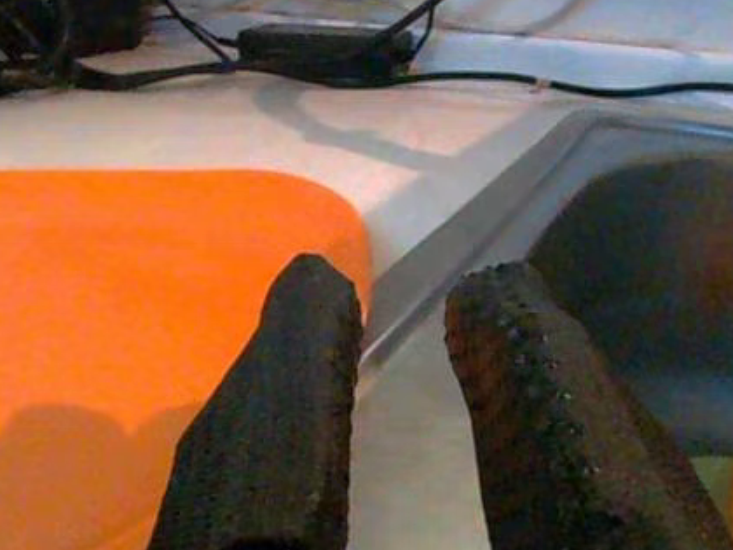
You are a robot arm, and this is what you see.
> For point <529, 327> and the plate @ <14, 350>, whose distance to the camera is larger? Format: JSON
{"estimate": "plate @ <14, 350>"}
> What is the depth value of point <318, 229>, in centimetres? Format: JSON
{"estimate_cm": 24.5}
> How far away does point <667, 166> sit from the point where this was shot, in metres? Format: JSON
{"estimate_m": 0.388}
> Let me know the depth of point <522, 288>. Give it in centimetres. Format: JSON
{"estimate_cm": 9.0}
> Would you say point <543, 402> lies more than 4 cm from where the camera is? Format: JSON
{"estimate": true}
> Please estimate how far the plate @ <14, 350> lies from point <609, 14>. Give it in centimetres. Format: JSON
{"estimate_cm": 44.7}
